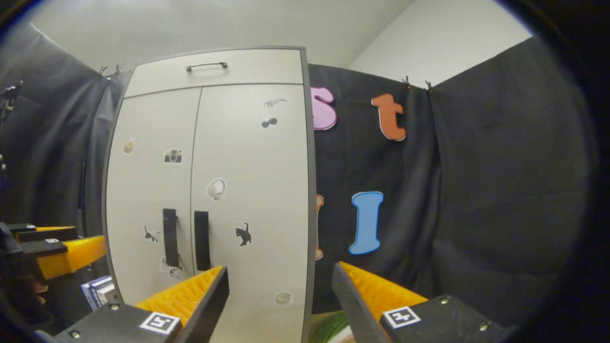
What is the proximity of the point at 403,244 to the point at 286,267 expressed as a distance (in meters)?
0.739

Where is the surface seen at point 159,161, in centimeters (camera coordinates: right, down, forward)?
(-33.5, -3.2, 40.1)

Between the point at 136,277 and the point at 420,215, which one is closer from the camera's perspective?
the point at 136,277

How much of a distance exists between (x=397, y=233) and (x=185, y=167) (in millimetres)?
939

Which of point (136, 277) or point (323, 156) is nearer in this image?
point (136, 277)

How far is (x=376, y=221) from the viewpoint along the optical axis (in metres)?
0.895

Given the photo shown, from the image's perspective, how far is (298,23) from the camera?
1.657 m

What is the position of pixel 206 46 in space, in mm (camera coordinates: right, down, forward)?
(-1022, -1626, 1772)

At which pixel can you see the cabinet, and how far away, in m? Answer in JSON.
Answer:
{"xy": [209, 202], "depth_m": 0.412}

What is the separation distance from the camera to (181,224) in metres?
0.389

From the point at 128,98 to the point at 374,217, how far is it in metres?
1.054

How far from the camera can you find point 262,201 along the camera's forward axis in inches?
17.06

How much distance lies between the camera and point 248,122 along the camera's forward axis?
1.507ft

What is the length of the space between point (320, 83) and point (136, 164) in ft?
2.850

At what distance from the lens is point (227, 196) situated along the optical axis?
16.59 inches

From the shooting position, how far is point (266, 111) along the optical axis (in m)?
0.472

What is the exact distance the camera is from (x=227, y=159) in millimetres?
435

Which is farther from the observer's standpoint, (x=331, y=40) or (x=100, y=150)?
(x=331, y=40)
